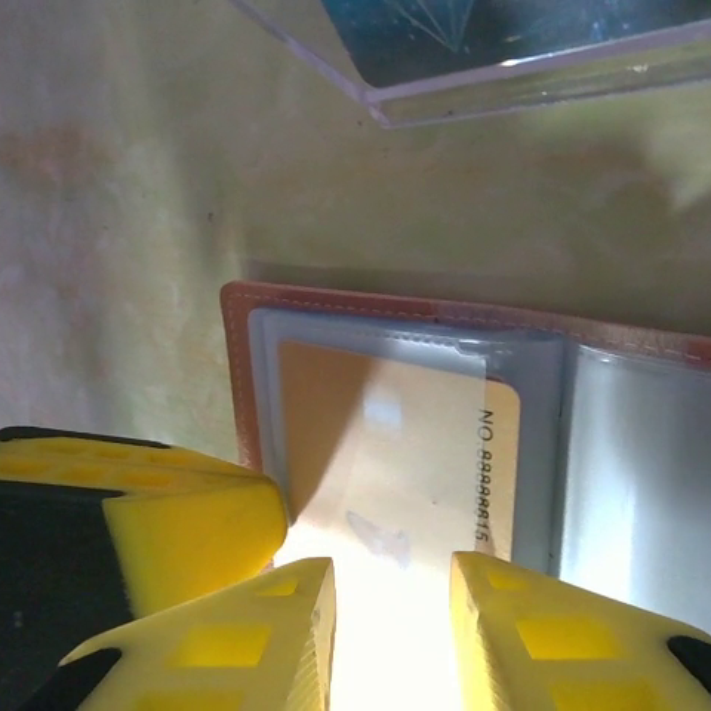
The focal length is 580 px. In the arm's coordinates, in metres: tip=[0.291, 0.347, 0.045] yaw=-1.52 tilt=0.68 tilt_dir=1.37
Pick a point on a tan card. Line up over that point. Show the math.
Tan card: at (378, 445)
Where the gripper would land: (448, 534)
Error right in the picture ≈ -0.015 m
Error up in the picture ≈ 0.015 m
Picture right, in the arm's axes = (cos(yaw), sin(yaw)) = (cos(-1.52), sin(-1.52)) = (0.051, -0.999)
Picture up, in the arm's axes = (-sin(yaw), cos(yaw)) = (0.999, 0.051)
Move = error right × picture right + error up × picture up = -0.015 × (0.051, -0.999) + 0.015 × (0.999, 0.051) = (0.014, 0.016) m
New position = tip + move = (0.291, 0.347) + (0.014, 0.016) = (0.305, 0.363) m
Distance to move = √(0.014² + 0.016²) = 0.021 m
Already lined up (within 0.02 m)? 0.021 ≥ 0.02, so no
